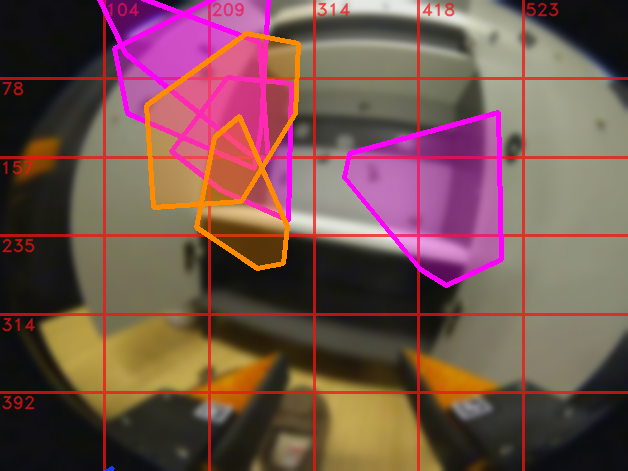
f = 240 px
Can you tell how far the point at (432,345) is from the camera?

Around 32 centimetres

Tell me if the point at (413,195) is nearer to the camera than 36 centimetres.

No

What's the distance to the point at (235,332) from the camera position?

Around 49 centimetres

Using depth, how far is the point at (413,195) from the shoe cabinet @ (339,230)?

Around 33 centimetres

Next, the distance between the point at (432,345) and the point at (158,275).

Around 50 centimetres

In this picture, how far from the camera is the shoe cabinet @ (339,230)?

Around 33 centimetres

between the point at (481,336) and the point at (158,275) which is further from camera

The point at (158,275)

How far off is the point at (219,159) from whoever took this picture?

Around 44 centimetres

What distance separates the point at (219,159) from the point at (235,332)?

Around 45 centimetres

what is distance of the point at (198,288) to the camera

Around 43 centimetres

